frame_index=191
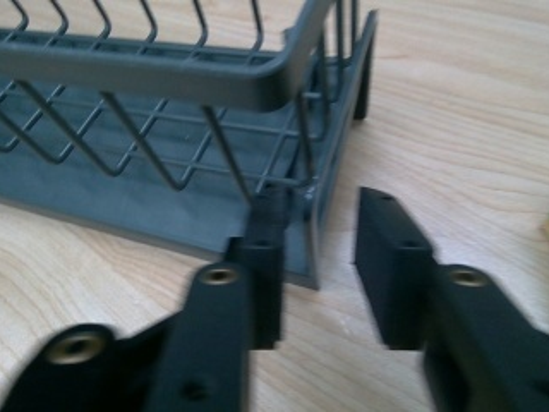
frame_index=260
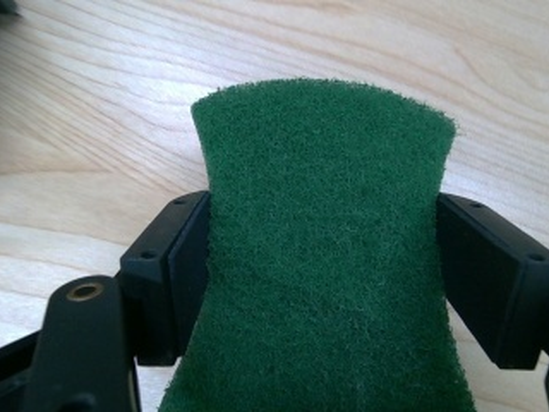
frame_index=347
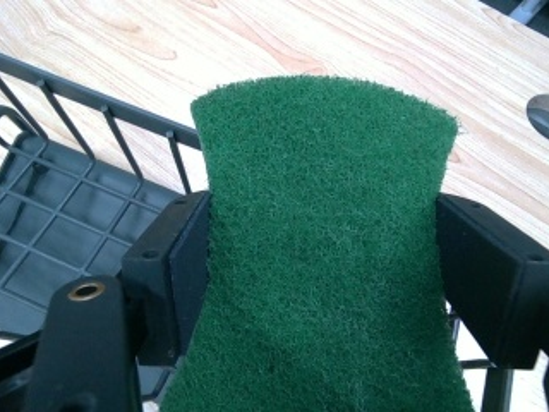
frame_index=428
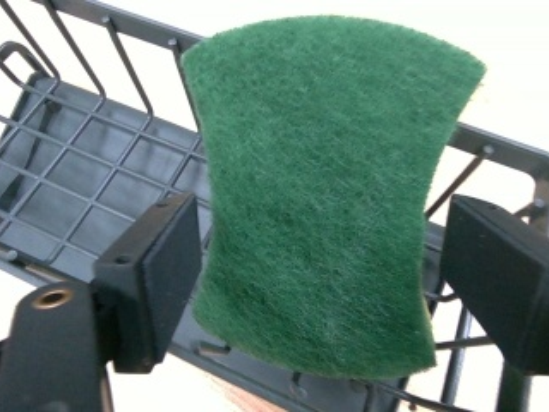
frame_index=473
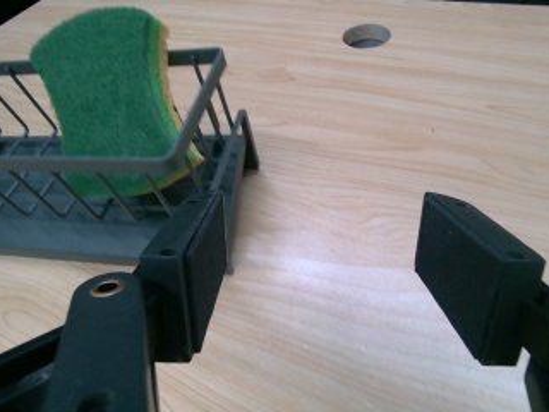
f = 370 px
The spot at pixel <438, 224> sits 0.091 m from the camera.
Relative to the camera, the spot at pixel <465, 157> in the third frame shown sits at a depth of 0.262 m.
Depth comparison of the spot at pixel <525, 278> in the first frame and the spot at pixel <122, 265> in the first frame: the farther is the spot at pixel <122, 265> in the first frame.
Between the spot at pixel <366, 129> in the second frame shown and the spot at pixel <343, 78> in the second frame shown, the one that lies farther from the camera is the spot at pixel <343, 78> in the second frame shown.
